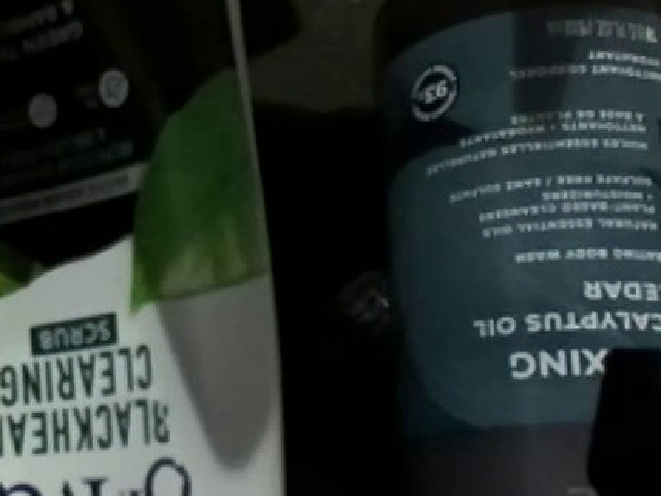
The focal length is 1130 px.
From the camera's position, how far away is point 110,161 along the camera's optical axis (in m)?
0.168

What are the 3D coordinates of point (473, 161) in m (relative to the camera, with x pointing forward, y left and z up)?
(0.229, -0.026, 0.017)

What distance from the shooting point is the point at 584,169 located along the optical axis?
224 millimetres

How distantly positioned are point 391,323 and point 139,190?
9.8 centimetres

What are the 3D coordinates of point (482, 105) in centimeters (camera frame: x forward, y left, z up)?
(23.1, -2.8, 2.7)

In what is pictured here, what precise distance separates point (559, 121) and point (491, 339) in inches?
1.70

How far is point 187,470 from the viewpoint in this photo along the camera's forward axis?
154 mm

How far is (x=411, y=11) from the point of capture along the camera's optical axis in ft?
0.812

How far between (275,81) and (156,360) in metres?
0.138

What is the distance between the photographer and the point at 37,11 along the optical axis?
0.571 ft

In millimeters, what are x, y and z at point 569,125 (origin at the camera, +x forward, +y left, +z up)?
(226, -43, 23)

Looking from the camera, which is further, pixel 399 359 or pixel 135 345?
pixel 399 359

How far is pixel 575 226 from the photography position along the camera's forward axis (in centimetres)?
22.0

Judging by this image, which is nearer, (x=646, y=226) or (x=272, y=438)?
(x=272, y=438)

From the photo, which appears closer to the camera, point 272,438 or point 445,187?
point 272,438

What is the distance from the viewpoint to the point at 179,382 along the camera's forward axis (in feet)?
0.515

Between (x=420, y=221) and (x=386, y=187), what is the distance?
0.017 meters

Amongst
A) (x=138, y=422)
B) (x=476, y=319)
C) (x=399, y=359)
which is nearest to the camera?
(x=138, y=422)

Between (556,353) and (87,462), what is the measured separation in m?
0.092

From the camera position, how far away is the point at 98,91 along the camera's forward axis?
17.0 cm

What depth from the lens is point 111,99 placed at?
17.0 cm

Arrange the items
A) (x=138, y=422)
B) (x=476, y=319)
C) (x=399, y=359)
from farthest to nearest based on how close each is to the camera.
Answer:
1. (x=399, y=359)
2. (x=476, y=319)
3. (x=138, y=422)

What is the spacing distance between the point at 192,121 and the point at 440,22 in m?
0.087
